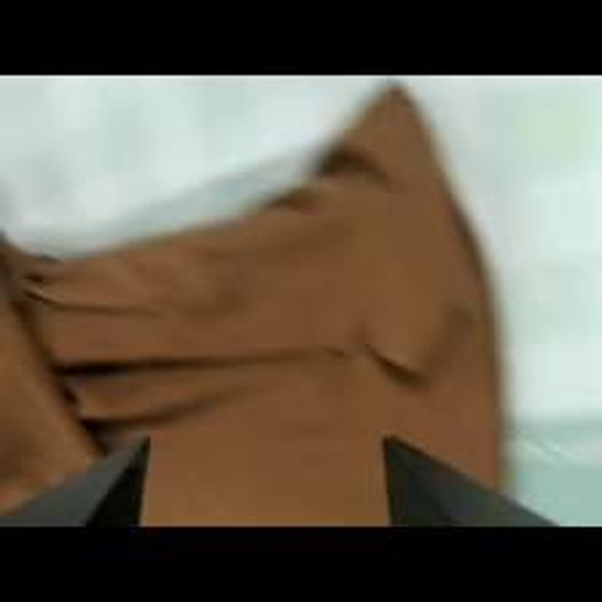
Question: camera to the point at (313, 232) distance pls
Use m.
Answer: roughly 0.340 metres

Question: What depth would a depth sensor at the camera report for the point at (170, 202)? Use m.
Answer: roughly 0.393 metres

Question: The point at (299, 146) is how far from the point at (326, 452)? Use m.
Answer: roughly 0.177 metres

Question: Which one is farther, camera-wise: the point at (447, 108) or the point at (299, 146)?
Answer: the point at (299, 146)

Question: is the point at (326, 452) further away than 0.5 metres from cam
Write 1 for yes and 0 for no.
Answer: 0

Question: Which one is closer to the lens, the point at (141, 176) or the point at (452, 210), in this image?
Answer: the point at (452, 210)

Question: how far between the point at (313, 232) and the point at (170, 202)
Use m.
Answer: roughly 0.105 metres

